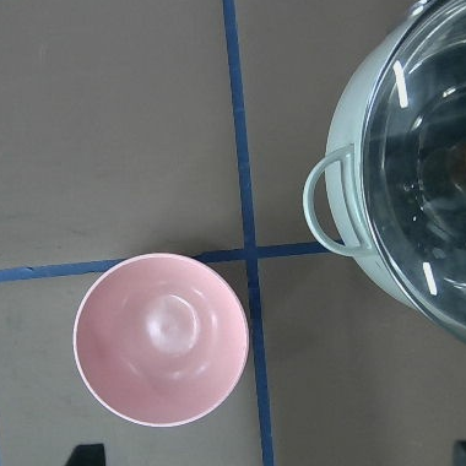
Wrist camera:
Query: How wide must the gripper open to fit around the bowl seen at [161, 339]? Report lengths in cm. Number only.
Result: 13.3
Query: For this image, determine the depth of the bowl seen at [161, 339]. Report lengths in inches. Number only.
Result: 18.9
